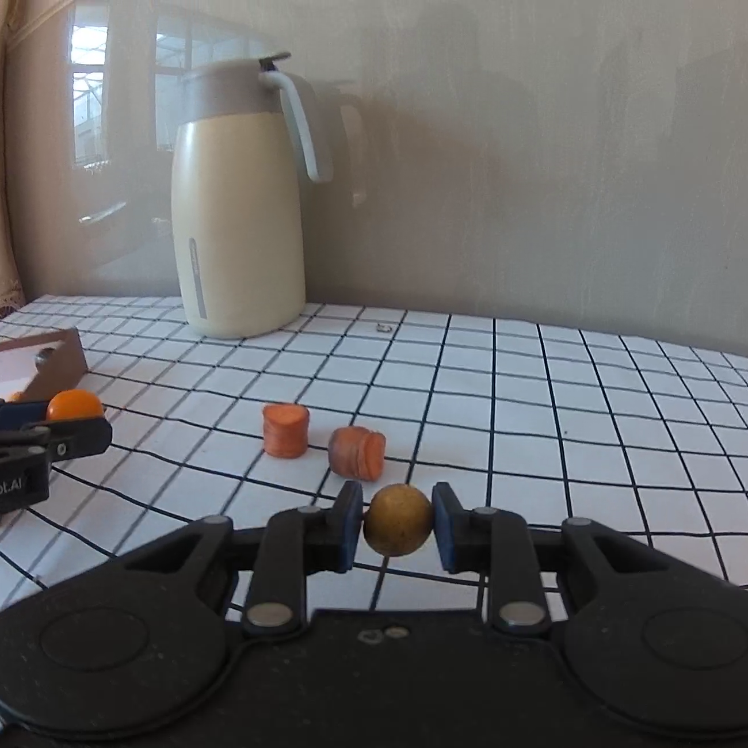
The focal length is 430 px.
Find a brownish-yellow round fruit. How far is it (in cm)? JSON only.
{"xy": [400, 515], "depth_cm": 12.5}
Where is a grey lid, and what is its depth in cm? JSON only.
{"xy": [217, 89], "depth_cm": 28.5}
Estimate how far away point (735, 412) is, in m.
0.30
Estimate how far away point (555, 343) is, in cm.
40.8
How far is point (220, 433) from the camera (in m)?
0.28
